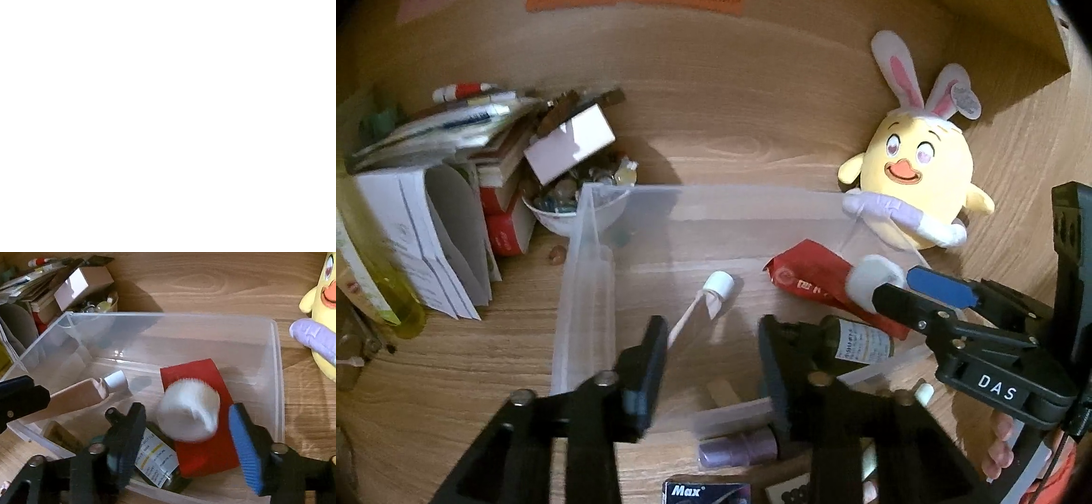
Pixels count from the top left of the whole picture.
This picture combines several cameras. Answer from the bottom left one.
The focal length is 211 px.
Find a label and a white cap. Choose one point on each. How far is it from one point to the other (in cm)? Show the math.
Label: at (155, 457), depth ≈ 13.0 cm
White cap: at (116, 382), depth ≈ 21.9 cm
Difference in the image plane ≈ 6.8 cm
Depth difference = 21.9 − 13.0 = 8.9 cm
Distance = √(difference in the image plane² + depth difference²) = √(6.8² + 8.9²) = 11.2 cm
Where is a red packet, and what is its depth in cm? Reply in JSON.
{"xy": [207, 454], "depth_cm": 13.0}
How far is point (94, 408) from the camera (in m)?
0.221
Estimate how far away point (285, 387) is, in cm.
21.3
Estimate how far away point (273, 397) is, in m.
0.125
